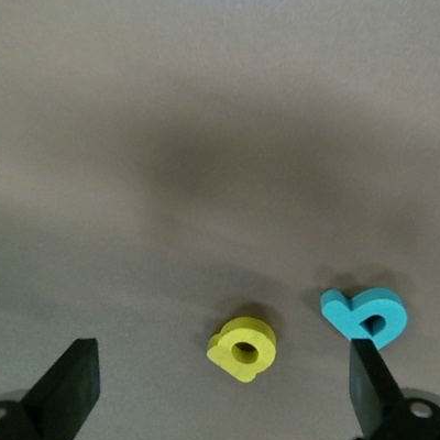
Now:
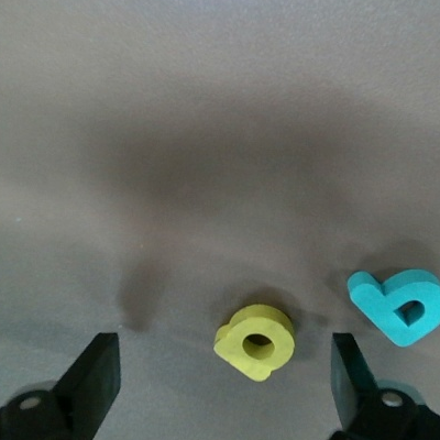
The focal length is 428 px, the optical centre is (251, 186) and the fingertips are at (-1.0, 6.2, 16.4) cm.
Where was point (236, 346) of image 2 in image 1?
[226, 352]
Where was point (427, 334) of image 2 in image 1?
[387, 344]
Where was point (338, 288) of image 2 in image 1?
[312, 303]
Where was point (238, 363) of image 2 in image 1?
[227, 367]
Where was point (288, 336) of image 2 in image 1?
[270, 344]
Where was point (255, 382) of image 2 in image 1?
[243, 383]
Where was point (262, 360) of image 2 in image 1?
[248, 364]
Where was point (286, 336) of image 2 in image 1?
[268, 344]
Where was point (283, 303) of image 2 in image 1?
[266, 315]
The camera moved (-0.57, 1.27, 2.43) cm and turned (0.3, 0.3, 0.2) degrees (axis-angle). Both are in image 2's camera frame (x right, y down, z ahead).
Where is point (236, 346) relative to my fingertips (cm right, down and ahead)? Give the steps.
Same point in image 1: (226, 352)
Lens distortion: small
Without the rotation = (226, 352) rotated by (-0.3, -0.3, -0.2) degrees = (224, 355)
Parallax in x = 224 - 236 = -12 px
Pixels from centre = 224 - 251 = -27 px
Depth = (focal length * move right - pixels from centre * move ahead) / parallax = (428 * (-0.57) - (-27) * 2.43) / (-12) = (-243.96 - (-65.61)) / (-12) = -178.35 / (-12) = 14.9 cm
Right of the camera = (x - centre x) * depth / focal length = (236 - 251) * 14.9 / 428 = -0.5 cm
Down from the camera = (y - centre y) * depth / focal length = (346 - 186) * 14.9 / 428 = 5.6 cm
Offset = (right, down, depth) - fingertips = (-0.5, 5.6, 14.9) - (-1.0, 6.2, 16.4) = (0.5, -0.6, -1.5) cm
Between the fingers? yes
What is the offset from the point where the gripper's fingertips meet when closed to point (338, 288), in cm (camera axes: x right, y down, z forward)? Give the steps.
Same point in image 1: (312, 303)
Lens distortion: small
Without the rotation = (312, 303) rotated by (-0.3, -0.3, -0.2) degrees = (310, 305)
Parallax in x = 310 - 338 = -28 px
Pixels from centre = 310 - 251 = 59 px
Depth = (focal length * move right - pixels from centre * move ahead) / parallax = (428 * (-0.57) - 59 * 2.43) / (-28) = (-243.96 - 143.37) / (-28) = -387.33 / (-28) = 13.8 cm
Right of the camera = (x - centre x) * depth / focal length = (338 - 251) * 13.8 / 428 = 2.8 cm
Down from the camera = (y - centre y) * depth / focal length = (288 - 186) * 13.8 / 428 = 3.3 cm
Offset = (right, down, depth) - fingertips = (2.8, 3.3, 13.8) - (-1.0, 6.2, 16.4) = (3.8, -2.9, -2.6) cm
Between the fingers? no
